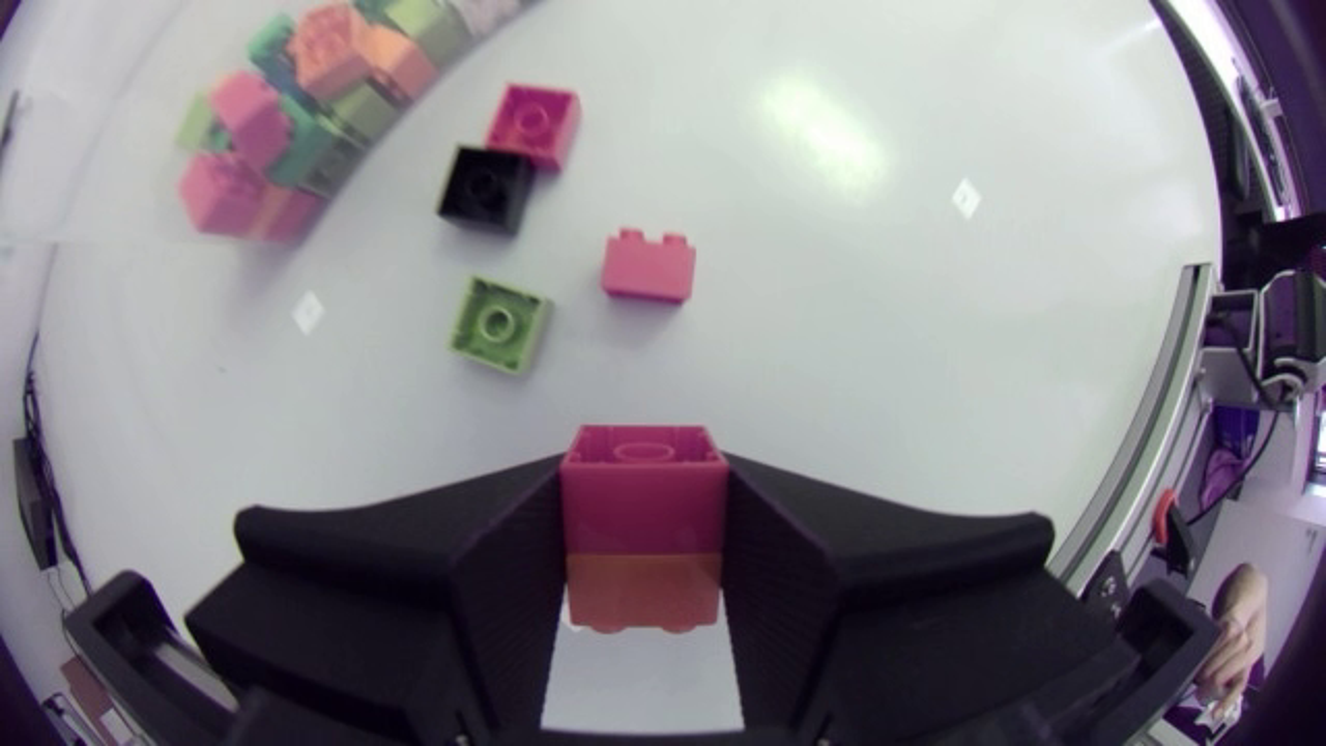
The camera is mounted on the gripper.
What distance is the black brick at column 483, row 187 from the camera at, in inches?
7.1 in
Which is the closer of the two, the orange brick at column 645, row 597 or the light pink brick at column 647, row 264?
the orange brick
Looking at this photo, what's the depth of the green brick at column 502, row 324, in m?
0.183 m
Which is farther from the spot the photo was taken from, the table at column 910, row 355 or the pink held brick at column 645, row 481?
the table
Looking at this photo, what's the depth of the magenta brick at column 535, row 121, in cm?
18.0 cm
